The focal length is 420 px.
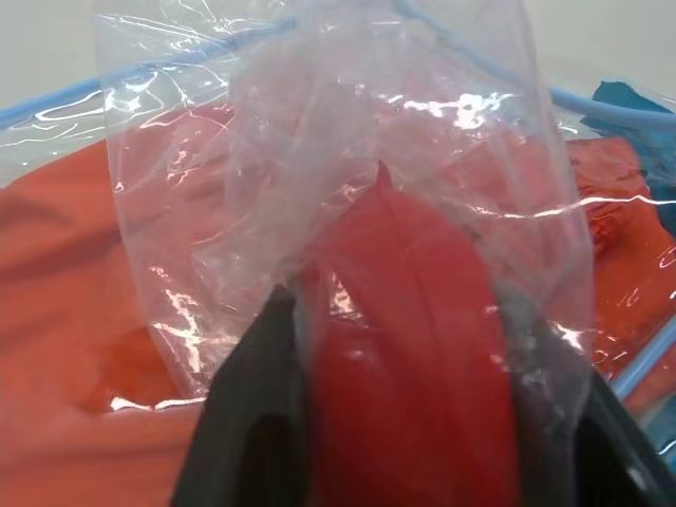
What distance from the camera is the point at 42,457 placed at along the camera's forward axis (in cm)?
10.9

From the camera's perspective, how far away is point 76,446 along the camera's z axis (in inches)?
4.28

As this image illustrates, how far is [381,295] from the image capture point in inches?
2.47

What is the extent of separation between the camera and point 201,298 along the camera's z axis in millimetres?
101

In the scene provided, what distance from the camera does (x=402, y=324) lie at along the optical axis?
0.06 metres

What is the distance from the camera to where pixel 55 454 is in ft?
0.36

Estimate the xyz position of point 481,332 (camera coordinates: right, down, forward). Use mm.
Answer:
(21, 11, 61)

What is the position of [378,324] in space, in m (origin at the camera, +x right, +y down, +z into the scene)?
(0.006, 0.010, 0.061)

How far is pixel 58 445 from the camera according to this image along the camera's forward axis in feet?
0.36

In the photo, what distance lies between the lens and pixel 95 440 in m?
0.11

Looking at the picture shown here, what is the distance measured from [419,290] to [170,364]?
0.221 ft

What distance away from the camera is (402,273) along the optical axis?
6.5 centimetres

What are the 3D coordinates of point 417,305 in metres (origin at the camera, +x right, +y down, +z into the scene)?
(0.012, 0.007, 0.061)
